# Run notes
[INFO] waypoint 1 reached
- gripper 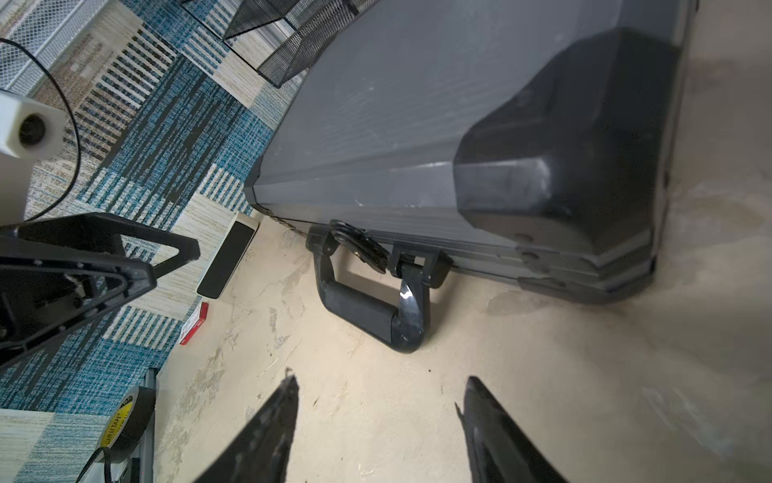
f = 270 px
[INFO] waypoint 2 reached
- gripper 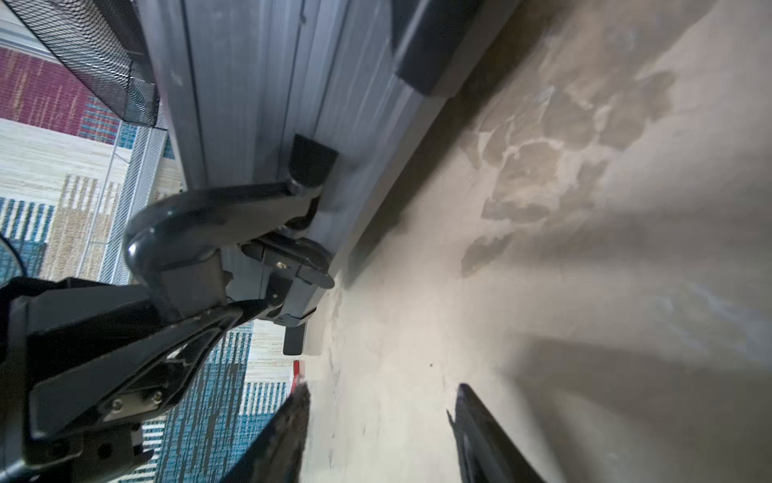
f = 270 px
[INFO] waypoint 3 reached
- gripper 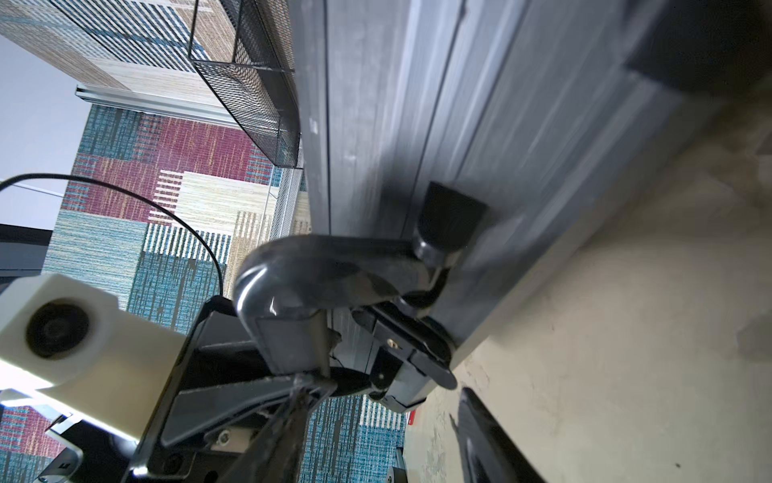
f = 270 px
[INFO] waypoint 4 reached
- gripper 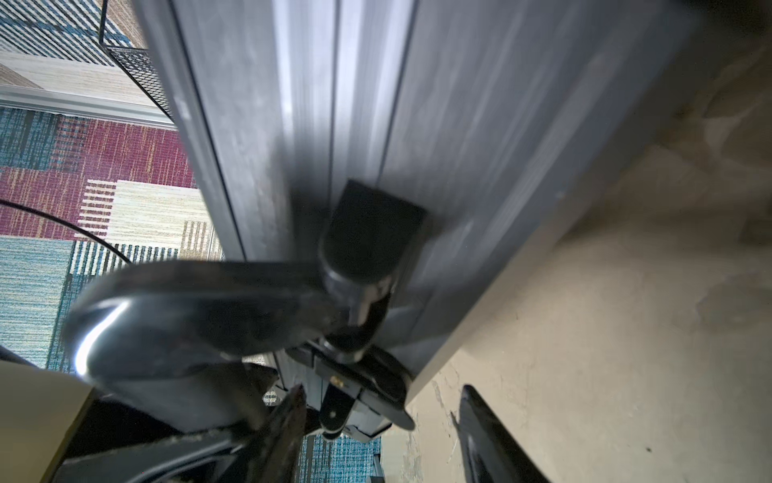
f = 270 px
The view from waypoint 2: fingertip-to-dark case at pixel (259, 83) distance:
11.2 cm
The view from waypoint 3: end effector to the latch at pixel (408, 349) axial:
2.7 cm
